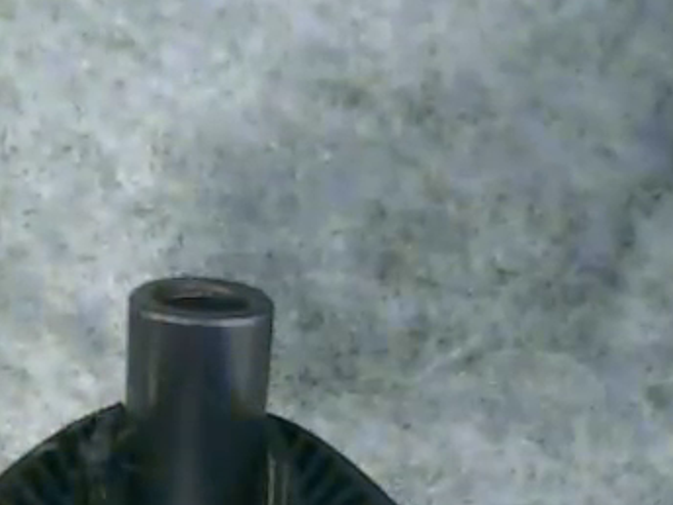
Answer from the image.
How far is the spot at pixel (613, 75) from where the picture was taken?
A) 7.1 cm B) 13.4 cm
B) 13.4 cm

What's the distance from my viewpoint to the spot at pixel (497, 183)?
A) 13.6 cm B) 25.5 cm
A) 13.6 cm

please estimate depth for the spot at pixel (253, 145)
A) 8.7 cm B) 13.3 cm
B) 13.3 cm

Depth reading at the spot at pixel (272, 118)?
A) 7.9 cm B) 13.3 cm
B) 13.3 cm

